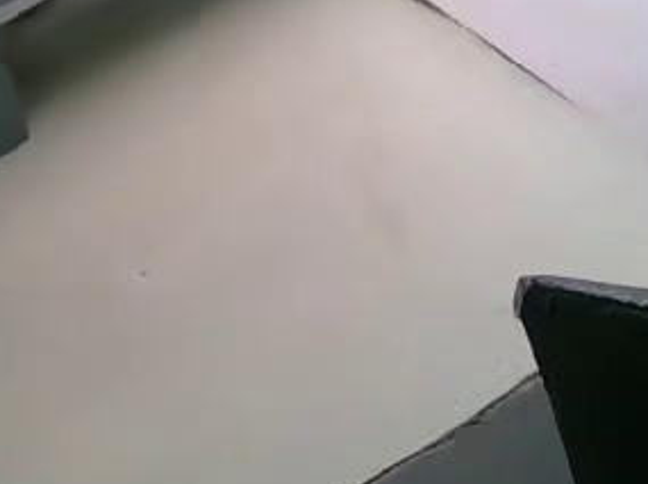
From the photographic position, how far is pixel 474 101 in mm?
311

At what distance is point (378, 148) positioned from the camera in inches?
11.90

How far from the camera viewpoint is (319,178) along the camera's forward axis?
0.297m

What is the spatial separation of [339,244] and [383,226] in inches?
0.56

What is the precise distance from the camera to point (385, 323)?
0.821 feet

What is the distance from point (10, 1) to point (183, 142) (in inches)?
3.13

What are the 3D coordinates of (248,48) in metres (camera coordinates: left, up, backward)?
(0.030, 0.076, -0.351)

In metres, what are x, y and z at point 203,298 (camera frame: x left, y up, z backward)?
(0.036, -0.017, -0.267)

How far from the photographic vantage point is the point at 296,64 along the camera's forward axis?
34.0 cm

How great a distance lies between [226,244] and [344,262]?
1.54 inches

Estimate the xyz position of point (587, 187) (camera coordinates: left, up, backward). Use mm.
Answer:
(-75, 16, -274)

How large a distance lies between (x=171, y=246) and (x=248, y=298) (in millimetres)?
36

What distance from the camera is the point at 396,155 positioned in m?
0.298

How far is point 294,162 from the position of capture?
30.4cm

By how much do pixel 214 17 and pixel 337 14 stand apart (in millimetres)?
52

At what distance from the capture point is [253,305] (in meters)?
0.262

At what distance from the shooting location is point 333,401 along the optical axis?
0.768 ft

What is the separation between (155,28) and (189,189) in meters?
0.102
